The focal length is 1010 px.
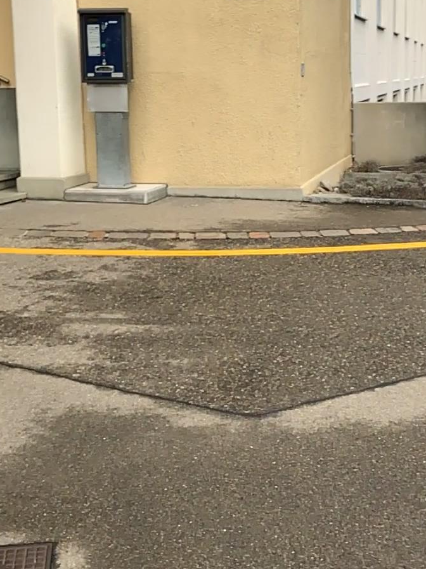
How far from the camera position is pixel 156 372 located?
492cm

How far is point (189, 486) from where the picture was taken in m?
3.59

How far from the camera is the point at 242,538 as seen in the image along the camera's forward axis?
322 cm

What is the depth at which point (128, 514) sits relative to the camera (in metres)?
3.38

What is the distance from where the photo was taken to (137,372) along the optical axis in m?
4.91

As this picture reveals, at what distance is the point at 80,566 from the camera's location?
10.1 ft

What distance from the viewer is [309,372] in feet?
16.2

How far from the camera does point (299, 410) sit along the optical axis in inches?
172
